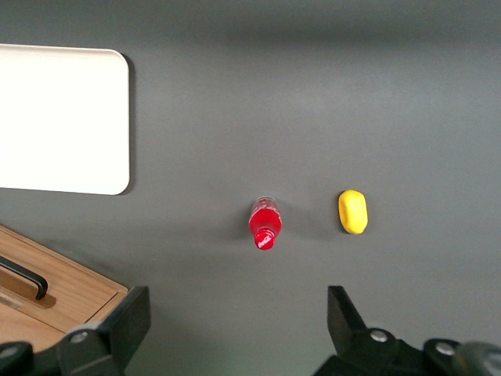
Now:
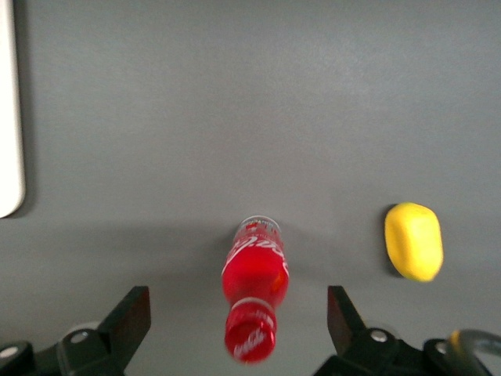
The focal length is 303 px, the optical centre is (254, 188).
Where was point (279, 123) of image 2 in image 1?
[278, 143]
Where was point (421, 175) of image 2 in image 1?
[360, 174]
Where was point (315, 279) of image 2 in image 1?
[297, 233]
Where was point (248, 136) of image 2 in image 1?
[260, 150]
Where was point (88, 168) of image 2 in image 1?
[167, 166]
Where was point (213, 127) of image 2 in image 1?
[240, 144]
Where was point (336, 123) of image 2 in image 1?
[311, 143]
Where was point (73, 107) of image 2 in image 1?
[160, 131]
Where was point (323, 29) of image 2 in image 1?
[305, 90]
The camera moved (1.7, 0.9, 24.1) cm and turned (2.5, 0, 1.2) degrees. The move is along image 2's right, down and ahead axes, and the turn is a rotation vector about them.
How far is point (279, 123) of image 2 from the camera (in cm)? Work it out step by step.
Same point in image 1: (278, 143)
Lens distortion: small
Corrected for the turn = (278, 143) rotated by (-2.5, 0, -1.2) degrees = (277, 156)
Shift in y = 156 − 123 = 33 px
Pixels from centre = 156 − 188 = -32 px
Depth = (focal length × move down − pixels from centre × move ahead) / shift = (303 × 0.9 − (-32) × 24.1) / 33 = (272.7 − (-771.2)) / 33 = 1043.9 / 33 = 31.6 cm
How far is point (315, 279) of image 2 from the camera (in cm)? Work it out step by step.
Same point in image 1: (297, 233)
Lens distortion: small
Corrected for the turn = (297, 233) rotated by (-2.5, 0, -1.2) degrees = (298, 246)
Shift in y = 246 − 279 = -33 px
Pixels from centre = 246 − 188 = 58 px
Depth = (focal length × move down − pixels from centre × move ahead) / shift = (303 × 0.9 − 58 × 24.1) / (-33) = (272.7 − 1397.8) / (-33) = -1125.1 / (-33) = 34.1 cm
